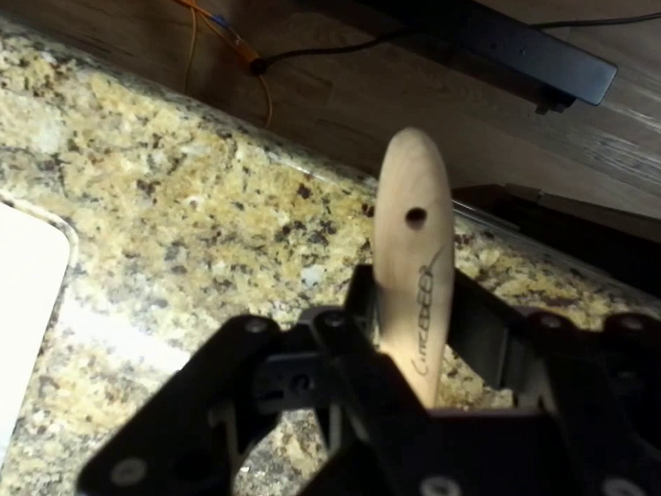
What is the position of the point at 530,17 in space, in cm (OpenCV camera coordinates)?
(41.7, -48.1, 109.4)

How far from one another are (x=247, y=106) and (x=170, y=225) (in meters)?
0.977

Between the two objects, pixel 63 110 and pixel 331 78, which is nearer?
pixel 63 110

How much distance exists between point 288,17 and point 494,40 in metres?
0.446

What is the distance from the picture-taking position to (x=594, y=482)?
0.072 metres

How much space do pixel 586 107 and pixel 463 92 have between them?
26.4 cm

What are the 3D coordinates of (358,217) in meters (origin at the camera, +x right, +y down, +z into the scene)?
(0.015, -0.016, 0.272)

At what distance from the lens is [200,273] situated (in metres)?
0.284

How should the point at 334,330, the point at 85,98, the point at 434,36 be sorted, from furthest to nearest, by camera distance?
the point at 434,36 → the point at 85,98 → the point at 334,330

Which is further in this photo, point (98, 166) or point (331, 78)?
point (331, 78)

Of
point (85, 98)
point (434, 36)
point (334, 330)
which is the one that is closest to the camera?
point (334, 330)

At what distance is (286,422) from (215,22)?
47.76 inches

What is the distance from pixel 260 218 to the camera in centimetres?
27.6

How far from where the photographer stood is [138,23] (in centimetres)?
118.6

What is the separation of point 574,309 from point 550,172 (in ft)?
3.247

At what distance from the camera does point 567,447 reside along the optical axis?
80 mm

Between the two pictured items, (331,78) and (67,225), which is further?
(331,78)

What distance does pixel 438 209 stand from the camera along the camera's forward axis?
144mm

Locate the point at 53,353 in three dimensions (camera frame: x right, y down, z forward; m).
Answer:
(-0.163, 0.062, 0.300)

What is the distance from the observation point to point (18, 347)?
1.551ft

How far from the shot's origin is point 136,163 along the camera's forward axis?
27.7 centimetres

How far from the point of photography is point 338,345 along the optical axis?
0.384 feet

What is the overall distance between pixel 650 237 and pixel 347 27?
853 millimetres
